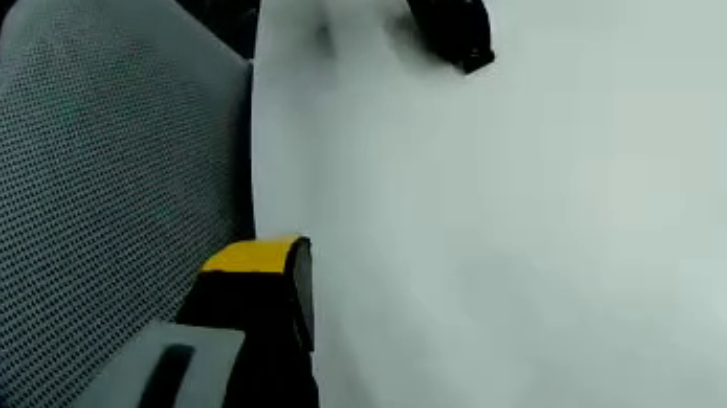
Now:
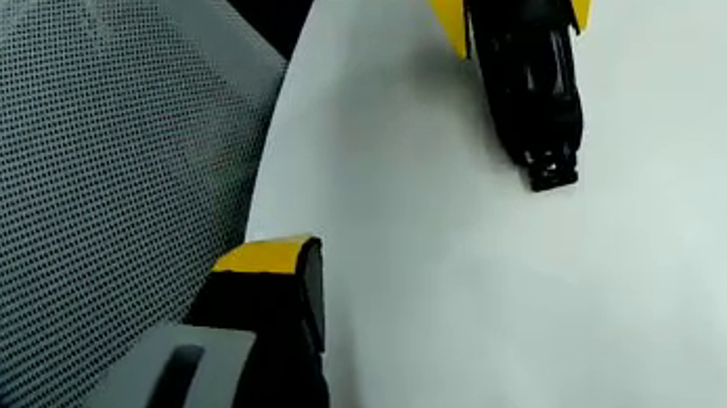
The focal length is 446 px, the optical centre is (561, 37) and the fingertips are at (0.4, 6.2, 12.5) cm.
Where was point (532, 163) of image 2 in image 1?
[456, 59]
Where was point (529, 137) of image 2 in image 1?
[450, 39]
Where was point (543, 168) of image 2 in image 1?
[467, 54]
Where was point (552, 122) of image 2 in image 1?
[467, 20]
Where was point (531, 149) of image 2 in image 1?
[453, 49]
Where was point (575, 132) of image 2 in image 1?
[485, 27]
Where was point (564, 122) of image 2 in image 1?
[476, 17]
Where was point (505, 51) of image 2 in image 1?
out of view
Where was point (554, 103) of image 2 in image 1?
[465, 6]
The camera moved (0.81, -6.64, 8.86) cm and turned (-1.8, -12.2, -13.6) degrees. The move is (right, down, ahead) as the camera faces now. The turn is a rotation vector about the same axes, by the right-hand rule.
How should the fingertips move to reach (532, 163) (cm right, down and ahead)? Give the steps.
Match in image 1: (456, 59)
Lens distortion: small
Without the rotation = (456, 59) rotated by (1.8, 12.2, 13.6) degrees = (551, 31)
Shift in y = 31 - 163 = -132 px
Pixels from centre = 31 - 37 = -6 px
Depth = (focal length * move down - pixels from centre * move ahead) / shift = (446 * (-6.64) - (-6) * 8.86) / (-132) = (-2961.44 - (-53.16)) / (-132) = -2908.28 / (-132) = 22.0 cm
Right of the camera: about -1.5 cm
Down from the camera: about 6.4 cm
Offset = (right, down, depth) - fingertips = (-1.5, 6.4, 22.0) - (0.4, 6.2, 12.5) = (-1.9, 0.2, 9.5) cm
Would closing now pinch that exact spot? no
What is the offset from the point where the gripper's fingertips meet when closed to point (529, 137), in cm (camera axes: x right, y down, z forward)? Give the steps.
Match in image 1: (450, 39)
Lens distortion: small
Without the rotation = (450, 39) rotated by (1.8, 12.2, 13.6) degrees = (550, 11)
Shift in y = 11 - 137 = -126 px
Pixels from centre = 11 - 37 = -26 px
Depth = (focal length * move down - pixels from centre * move ahead) / shift = (446 * (-6.64) - (-26) * 8.86) / (-126) = (-2961.44 - (-230.36)) / (-126) = -2731.08 / (-126) = 21.7 cm
Right of the camera = (x - centre x) * depth / focal length = (529 - 561) * 21.7 / 446 = -1.6 cm
Down from the camera = (y - centre y) * depth / focal length = (137 - 37) * 21.7 / 446 = 4.9 cm
Offset = (right, down, depth) - fingertips = (-1.6, 4.9, 21.7) - (0.4, 6.2, 12.5) = (-2.0, -1.3, 9.2) cm
Would closing now pinch that exact spot? no
